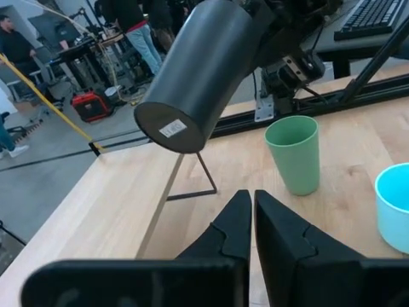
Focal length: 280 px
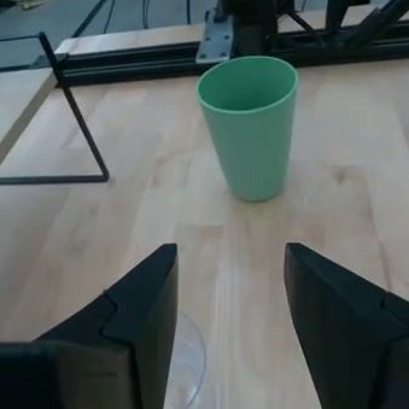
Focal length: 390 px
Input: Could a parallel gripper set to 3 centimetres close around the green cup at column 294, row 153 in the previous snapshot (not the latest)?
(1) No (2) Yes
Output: (1) No
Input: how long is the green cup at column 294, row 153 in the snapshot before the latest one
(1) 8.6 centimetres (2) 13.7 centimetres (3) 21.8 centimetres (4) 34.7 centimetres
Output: (2) 13.7 centimetres
